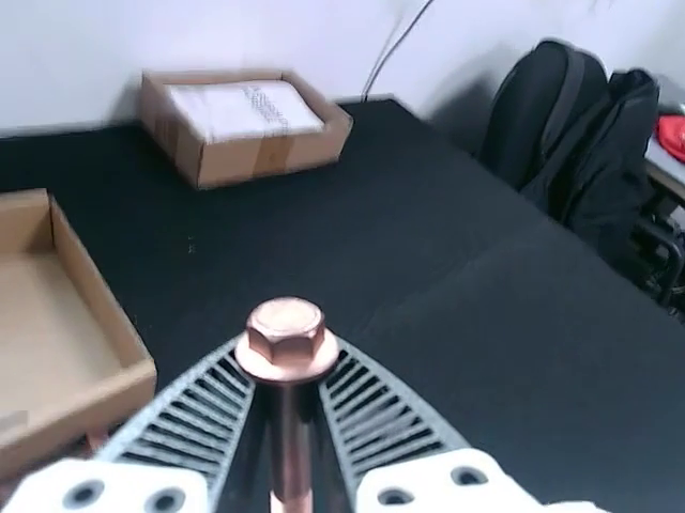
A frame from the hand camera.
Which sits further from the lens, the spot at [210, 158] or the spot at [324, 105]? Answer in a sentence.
Between the spot at [324, 105] and the spot at [210, 158], the one lying at greater depth is the spot at [324, 105].

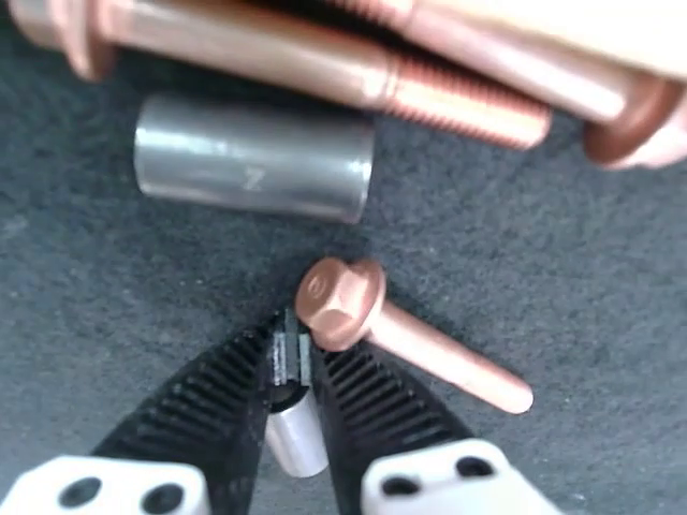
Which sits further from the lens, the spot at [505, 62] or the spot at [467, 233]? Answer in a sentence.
Between the spot at [467, 233] and the spot at [505, 62], the one lying at greater depth is the spot at [467, 233].

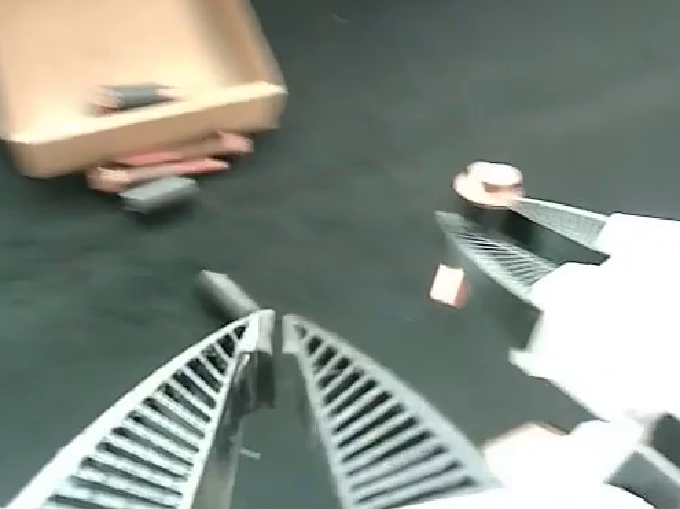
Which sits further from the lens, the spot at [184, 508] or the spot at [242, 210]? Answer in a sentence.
Between the spot at [242, 210] and the spot at [184, 508], the one lying at greater depth is the spot at [242, 210].

